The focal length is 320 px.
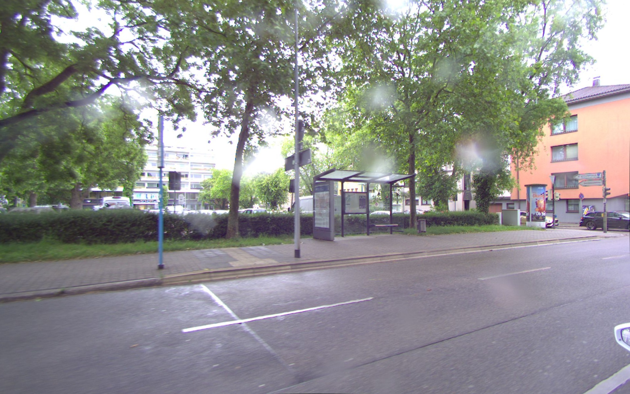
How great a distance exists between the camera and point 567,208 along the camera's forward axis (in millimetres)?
33368

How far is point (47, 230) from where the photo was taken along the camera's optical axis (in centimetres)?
1063

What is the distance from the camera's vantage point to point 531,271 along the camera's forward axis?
746cm

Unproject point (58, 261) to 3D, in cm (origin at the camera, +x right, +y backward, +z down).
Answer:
(-649, -810, 149)

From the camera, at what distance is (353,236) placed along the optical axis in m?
13.9

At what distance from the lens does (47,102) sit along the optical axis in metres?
13.7

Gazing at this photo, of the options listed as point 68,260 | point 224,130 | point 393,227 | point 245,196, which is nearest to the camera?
point 68,260

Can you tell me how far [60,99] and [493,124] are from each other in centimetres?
1730

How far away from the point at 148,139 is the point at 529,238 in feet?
78.8

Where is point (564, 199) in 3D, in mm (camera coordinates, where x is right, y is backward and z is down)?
(25941, -33874, 40)

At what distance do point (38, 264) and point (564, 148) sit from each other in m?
42.1

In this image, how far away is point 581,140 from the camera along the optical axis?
1267 inches

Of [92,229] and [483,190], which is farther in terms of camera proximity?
[483,190]

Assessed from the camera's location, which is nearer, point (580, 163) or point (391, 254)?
point (391, 254)

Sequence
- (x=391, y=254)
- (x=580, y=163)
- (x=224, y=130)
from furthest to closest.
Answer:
(x=580, y=163) → (x=224, y=130) → (x=391, y=254)

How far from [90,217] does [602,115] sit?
41096mm

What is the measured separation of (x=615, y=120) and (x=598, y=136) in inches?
66.3

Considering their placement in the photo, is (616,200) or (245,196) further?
(245,196)

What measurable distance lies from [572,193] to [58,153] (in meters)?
42.1

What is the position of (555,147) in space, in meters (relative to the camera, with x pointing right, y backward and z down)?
(25.50, -34.66, -5.34)

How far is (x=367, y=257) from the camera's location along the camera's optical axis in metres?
9.58

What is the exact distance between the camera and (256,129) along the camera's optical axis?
1713 centimetres

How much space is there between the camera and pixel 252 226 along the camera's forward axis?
1453 centimetres
